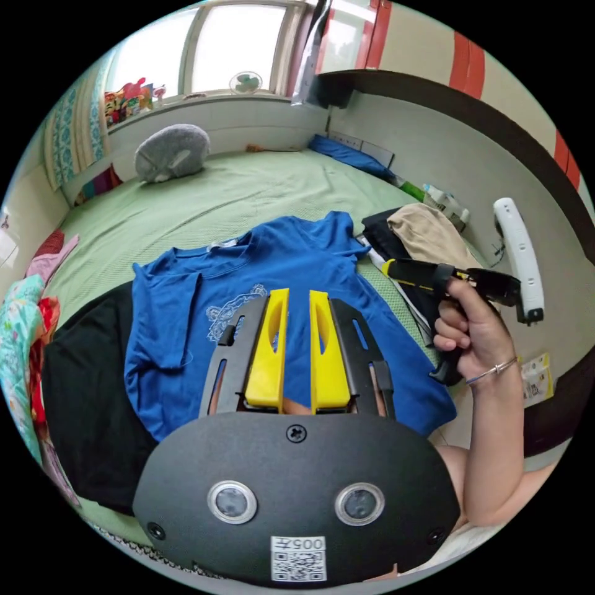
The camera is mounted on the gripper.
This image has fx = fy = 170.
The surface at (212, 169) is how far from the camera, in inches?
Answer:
34.3 in
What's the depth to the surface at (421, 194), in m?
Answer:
1.069 m
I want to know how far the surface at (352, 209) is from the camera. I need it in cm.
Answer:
65.1 cm
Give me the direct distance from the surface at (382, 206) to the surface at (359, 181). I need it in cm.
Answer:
35.4 cm
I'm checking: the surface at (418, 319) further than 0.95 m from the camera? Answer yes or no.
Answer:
No
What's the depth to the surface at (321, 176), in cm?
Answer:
87.4 cm
